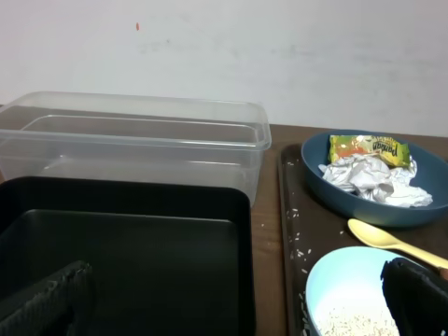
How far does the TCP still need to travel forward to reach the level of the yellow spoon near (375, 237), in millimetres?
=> 195
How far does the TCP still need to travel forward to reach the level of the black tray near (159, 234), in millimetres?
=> 192
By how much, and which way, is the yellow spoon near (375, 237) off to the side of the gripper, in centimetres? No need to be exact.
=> right by 15
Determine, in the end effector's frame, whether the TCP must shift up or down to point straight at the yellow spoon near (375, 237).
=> down
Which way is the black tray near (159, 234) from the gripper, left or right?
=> left
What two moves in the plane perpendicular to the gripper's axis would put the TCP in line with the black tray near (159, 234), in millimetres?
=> left by 84 and down by 136
